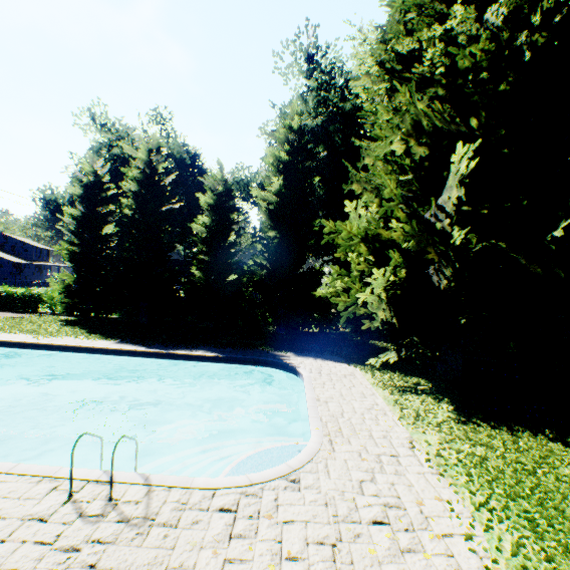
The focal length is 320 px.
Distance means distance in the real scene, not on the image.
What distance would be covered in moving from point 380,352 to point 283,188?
12476 mm

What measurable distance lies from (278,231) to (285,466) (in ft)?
59.4

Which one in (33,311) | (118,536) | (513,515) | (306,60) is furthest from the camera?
(306,60)

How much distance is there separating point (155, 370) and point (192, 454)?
22.6ft

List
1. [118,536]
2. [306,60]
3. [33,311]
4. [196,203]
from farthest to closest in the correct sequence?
[196,203] → [306,60] → [33,311] → [118,536]

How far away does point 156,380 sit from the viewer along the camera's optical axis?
51.7 ft

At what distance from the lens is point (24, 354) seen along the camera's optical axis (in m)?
15.9

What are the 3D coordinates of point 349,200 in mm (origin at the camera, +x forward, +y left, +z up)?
(34443, -6893, 8989)

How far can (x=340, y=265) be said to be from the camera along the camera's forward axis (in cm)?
1970

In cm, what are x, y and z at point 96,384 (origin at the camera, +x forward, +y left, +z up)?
(1581, 936, -498)

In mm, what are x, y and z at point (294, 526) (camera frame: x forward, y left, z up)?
(4896, -153, -3774)

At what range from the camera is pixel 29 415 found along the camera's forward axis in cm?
1345

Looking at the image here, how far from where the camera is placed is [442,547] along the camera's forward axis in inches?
184

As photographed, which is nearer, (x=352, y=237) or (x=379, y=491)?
(x=379, y=491)

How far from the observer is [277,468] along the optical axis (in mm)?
6375

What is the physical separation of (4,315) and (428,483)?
29512mm

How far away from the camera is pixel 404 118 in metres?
12.8

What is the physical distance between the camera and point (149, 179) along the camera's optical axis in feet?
76.9

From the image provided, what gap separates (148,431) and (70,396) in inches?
254

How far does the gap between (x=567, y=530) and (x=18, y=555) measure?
26.8 ft

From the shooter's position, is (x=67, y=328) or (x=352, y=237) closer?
(x=352, y=237)

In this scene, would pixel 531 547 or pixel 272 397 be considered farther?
pixel 272 397

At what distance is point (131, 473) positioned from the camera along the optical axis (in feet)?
19.3
